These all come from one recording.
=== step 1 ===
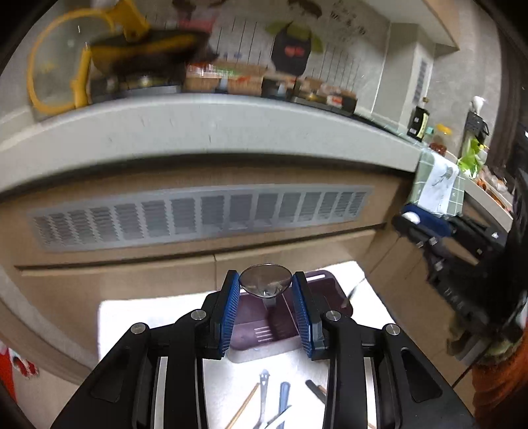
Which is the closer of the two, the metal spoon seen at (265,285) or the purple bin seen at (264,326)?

the metal spoon

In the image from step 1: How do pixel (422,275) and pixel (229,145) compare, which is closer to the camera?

pixel (229,145)

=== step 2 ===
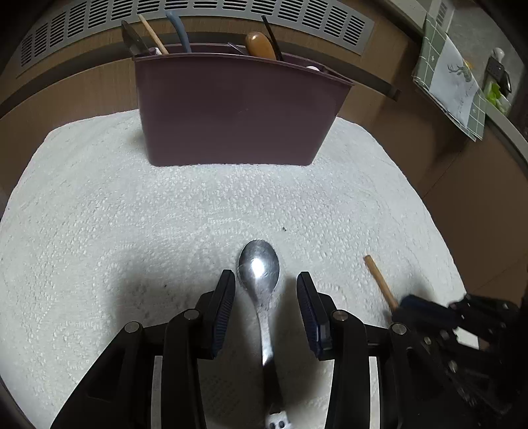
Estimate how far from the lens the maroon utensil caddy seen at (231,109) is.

approximately 14.2 centimetres

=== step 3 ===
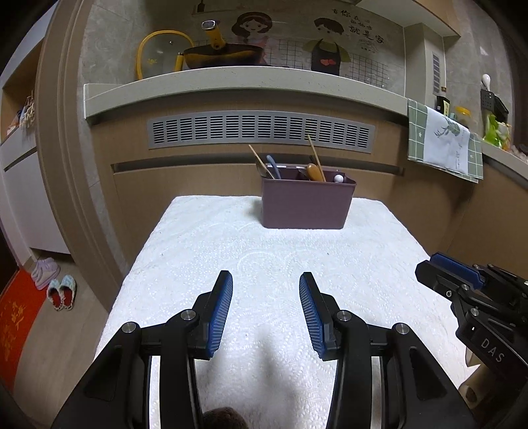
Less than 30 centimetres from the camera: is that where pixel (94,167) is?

no

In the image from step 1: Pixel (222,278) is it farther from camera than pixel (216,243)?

yes

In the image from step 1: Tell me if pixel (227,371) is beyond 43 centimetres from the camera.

no

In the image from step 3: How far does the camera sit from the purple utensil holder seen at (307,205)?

approximately 38.4 centimetres

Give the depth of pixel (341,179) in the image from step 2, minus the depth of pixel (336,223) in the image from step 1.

-15.5 centimetres

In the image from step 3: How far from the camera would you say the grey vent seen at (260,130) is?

approximately 44.8 centimetres

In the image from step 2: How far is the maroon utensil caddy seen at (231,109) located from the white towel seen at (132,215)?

approximately 11.4 centimetres

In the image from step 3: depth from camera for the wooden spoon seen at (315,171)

approximately 38.3 centimetres

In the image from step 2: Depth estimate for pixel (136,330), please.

approximately 6.2 centimetres

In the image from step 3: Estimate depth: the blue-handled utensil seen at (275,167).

approximately 39.0 centimetres

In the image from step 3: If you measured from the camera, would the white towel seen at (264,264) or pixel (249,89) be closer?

the white towel seen at (264,264)

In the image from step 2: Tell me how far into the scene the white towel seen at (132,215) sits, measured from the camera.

approximately 13.4 centimetres

